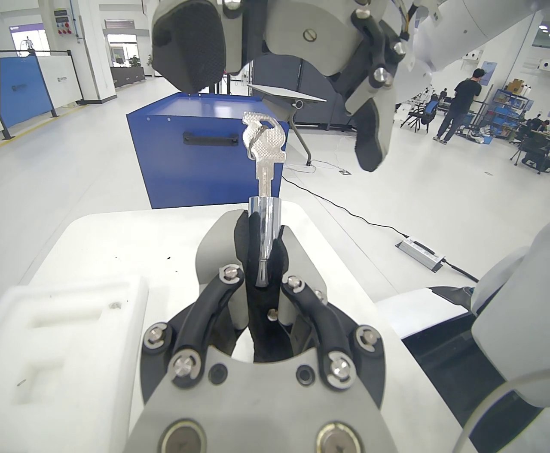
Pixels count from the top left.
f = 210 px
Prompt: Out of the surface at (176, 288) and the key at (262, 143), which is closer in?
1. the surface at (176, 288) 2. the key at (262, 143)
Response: 2. the key at (262, 143)

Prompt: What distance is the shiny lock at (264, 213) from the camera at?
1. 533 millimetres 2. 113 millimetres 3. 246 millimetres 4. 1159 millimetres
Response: 2. 113 millimetres

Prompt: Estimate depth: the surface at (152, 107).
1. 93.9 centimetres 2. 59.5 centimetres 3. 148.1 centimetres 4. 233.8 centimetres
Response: 2. 59.5 centimetres

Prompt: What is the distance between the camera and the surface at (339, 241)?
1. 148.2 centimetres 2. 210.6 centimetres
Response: 1. 148.2 centimetres

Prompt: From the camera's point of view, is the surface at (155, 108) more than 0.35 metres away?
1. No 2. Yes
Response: 2. Yes

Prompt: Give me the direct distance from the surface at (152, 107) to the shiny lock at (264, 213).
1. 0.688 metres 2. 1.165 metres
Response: 1. 0.688 metres

